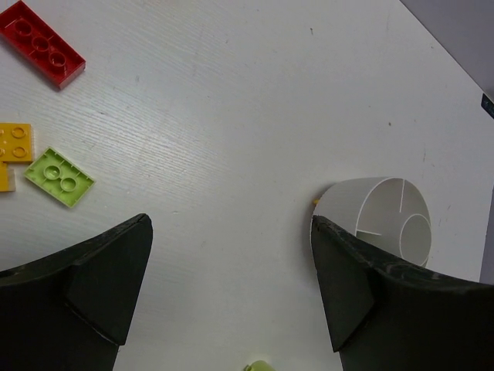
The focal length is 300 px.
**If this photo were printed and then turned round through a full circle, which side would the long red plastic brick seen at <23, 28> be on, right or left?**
left

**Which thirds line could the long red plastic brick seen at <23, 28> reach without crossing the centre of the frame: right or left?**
left

